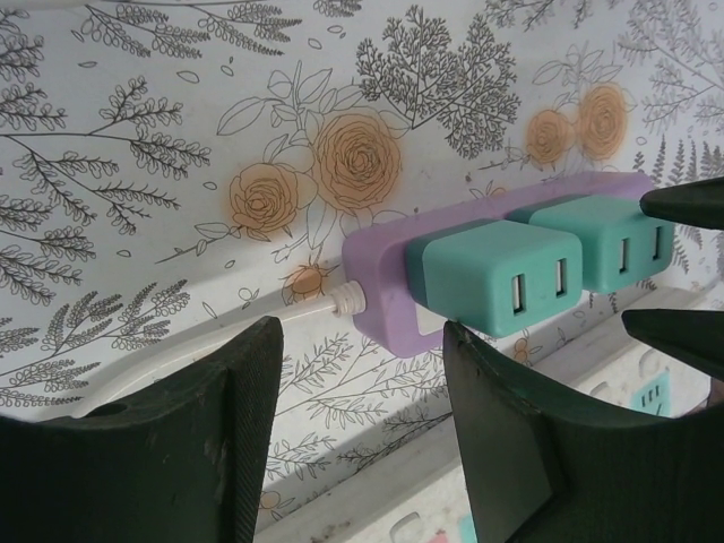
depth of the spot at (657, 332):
15.3 cm
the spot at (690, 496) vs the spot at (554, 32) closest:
The spot at (690, 496)
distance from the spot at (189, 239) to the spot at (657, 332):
16.9 cm
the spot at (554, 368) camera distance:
24.4 cm
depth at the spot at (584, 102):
22.9 cm
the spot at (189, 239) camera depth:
16.1 cm
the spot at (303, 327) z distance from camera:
18.8 cm
